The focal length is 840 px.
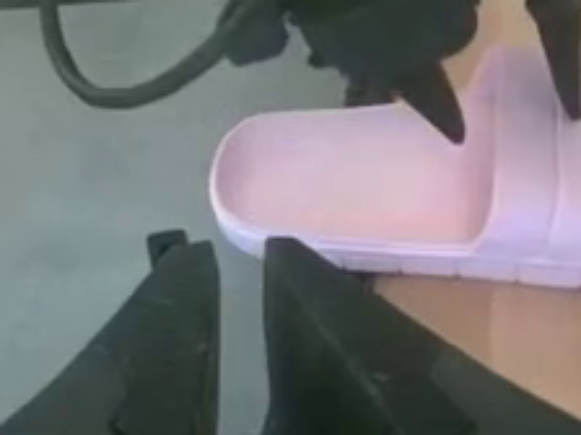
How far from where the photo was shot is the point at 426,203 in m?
0.399

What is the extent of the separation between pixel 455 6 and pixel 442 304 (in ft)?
0.509

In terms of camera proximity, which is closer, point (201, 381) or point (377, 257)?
point (201, 381)

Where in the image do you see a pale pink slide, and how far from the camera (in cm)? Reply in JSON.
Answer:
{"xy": [525, 192], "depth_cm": 35.4}

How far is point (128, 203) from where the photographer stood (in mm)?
1635

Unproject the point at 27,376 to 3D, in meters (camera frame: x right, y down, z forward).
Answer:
(-0.464, 0.281, 1.453)

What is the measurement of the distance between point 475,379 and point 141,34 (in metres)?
1.914

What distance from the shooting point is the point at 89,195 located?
5.476 ft

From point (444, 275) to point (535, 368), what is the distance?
0.057 meters

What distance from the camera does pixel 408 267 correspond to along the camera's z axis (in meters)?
0.395

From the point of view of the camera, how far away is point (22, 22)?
2061 millimetres

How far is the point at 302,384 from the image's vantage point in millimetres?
87

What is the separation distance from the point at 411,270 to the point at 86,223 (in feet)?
4.298

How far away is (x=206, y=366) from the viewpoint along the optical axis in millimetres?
72

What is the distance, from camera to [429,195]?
40.1 cm

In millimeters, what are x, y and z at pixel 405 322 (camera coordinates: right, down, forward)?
(10, 10, 83)

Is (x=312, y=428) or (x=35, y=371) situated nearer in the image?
(x=312, y=428)
